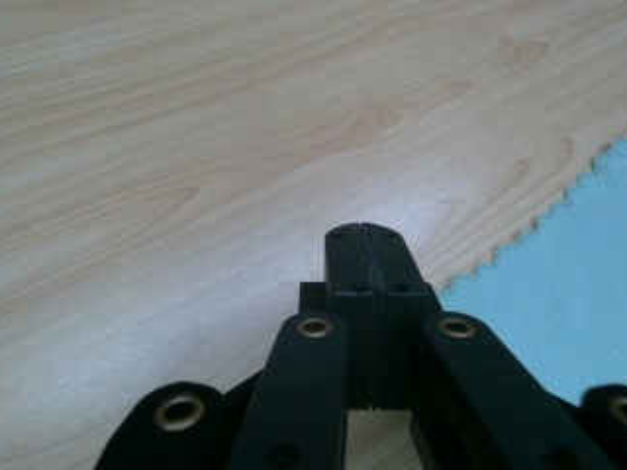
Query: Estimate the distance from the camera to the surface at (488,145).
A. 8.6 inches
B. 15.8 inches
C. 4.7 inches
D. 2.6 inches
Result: A. 8.6 inches
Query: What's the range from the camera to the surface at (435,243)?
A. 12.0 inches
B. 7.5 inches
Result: B. 7.5 inches
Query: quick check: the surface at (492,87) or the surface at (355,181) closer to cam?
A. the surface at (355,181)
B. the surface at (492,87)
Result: A. the surface at (355,181)
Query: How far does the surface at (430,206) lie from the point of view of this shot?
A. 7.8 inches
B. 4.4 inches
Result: A. 7.8 inches
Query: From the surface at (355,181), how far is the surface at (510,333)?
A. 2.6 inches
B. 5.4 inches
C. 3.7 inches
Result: C. 3.7 inches
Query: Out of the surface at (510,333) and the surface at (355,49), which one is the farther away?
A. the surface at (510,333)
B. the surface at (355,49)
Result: B. the surface at (355,49)
